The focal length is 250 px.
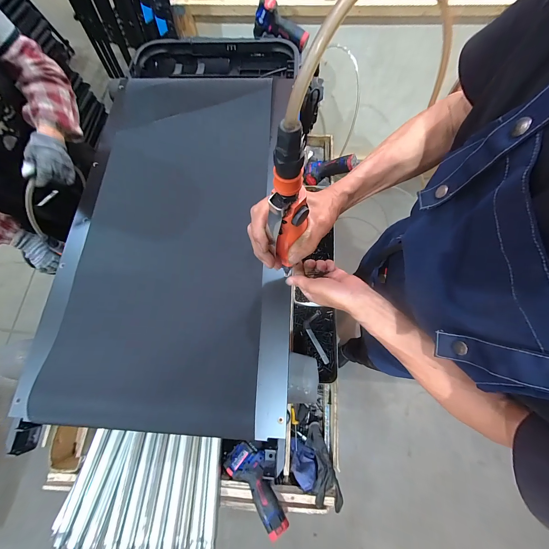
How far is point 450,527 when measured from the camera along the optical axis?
3.569 feet

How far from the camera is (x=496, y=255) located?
0.214 m

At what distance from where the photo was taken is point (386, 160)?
34.5 centimetres

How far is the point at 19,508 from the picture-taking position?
125.3 centimetres

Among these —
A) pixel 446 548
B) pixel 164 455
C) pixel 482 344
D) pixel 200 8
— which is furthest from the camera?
pixel 446 548

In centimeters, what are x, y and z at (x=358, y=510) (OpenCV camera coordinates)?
(39.4, 111.2, 116.1)

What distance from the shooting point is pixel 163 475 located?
24.99 inches

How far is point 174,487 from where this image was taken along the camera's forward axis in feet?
2.043

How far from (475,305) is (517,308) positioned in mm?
39

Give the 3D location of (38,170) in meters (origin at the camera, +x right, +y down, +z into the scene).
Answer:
(-0.515, -0.228, 0.540)

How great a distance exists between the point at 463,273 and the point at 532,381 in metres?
0.102

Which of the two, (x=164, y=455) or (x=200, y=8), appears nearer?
(x=164, y=455)

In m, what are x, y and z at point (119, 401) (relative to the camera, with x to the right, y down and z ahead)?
(-0.275, 0.224, 0.438)

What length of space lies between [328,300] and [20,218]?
91.3 cm

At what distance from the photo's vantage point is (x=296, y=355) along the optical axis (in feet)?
1.644

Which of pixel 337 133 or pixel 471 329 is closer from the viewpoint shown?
pixel 471 329

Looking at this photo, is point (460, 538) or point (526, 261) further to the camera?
point (460, 538)

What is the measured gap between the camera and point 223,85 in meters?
0.651

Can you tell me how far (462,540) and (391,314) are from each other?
1.433 metres

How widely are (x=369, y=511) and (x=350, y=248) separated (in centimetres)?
132.1

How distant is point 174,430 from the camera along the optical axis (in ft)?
1.355

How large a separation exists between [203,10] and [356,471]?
6.932 ft

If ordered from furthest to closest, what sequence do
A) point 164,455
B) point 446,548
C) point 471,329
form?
1. point 446,548
2. point 164,455
3. point 471,329
